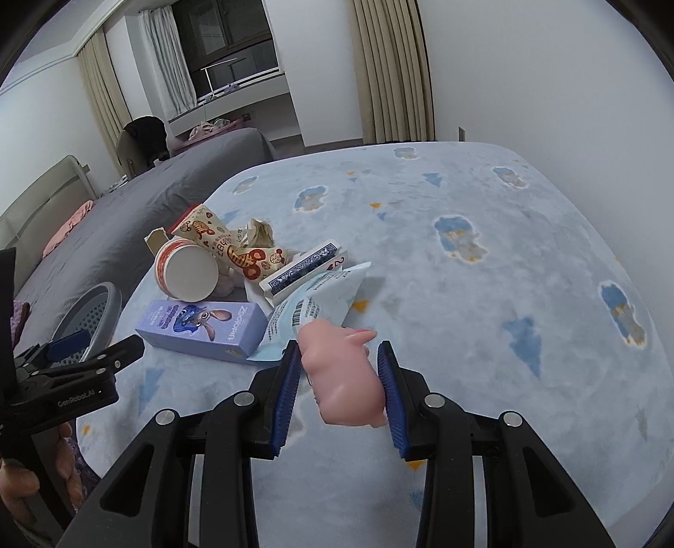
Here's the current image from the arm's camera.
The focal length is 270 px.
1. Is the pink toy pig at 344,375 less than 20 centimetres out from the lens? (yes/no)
Yes.
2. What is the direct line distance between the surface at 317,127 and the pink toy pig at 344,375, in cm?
Approx. 222.3 centimetres.
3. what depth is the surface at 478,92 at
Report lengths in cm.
Approx. 75.0 centimetres.
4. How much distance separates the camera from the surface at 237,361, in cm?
Approx. 20.5 centimetres.
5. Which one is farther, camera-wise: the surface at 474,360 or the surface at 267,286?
The surface at 267,286.
